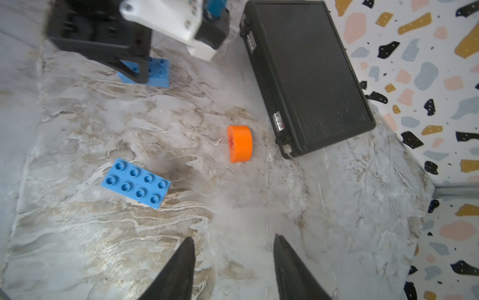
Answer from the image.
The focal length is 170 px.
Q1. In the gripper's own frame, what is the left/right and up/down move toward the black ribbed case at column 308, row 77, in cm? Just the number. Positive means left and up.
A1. (-13.8, 5.8)

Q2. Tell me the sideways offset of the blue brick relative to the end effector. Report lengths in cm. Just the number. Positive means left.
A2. 11.4

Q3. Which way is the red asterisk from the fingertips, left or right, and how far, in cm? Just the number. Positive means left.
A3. 0.9

